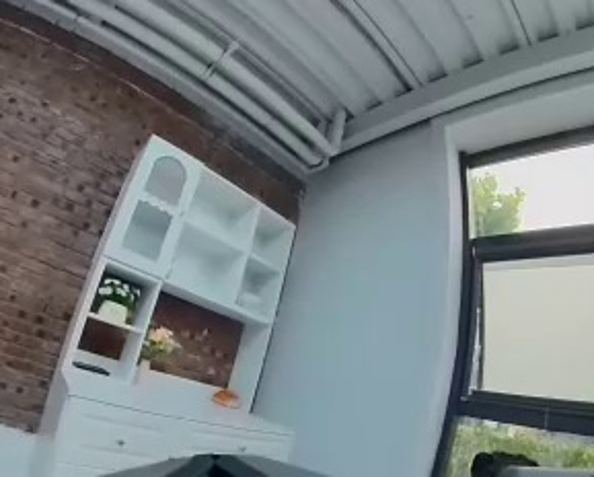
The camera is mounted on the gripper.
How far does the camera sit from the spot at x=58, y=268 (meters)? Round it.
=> about 1.21 meters
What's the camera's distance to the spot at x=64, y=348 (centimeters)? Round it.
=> about 104 centimeters
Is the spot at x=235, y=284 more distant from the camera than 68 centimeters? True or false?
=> true
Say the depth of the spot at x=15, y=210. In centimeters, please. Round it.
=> about 110 centimeters
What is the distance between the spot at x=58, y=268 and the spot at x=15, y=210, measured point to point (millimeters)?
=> about 356 millimeters
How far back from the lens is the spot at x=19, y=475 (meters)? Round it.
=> about 0.77 meters
